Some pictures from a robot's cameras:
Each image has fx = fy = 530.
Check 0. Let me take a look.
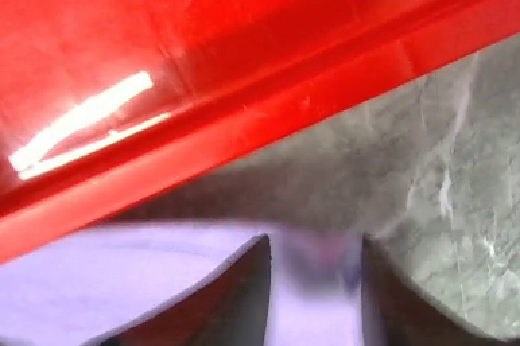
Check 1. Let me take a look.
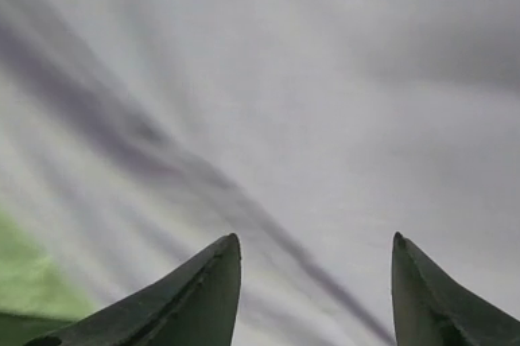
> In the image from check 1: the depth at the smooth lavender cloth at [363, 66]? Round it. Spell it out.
Twenty-one centimetres.
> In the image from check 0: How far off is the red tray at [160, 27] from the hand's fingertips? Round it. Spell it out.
Thirteen centimetres.
